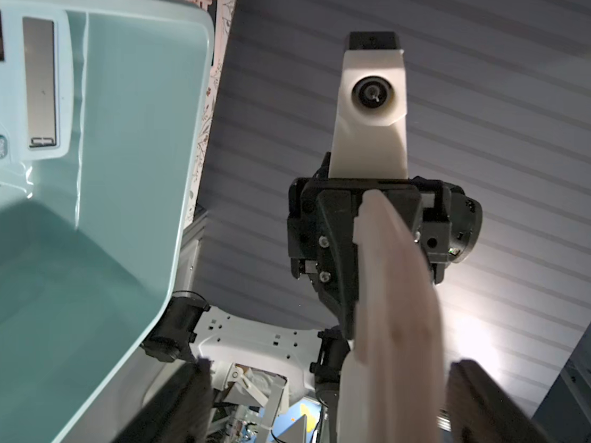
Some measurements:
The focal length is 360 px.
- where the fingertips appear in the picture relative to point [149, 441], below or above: above
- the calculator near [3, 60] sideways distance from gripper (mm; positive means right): -221
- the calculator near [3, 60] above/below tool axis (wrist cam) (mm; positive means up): 43
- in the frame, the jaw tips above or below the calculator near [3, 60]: below
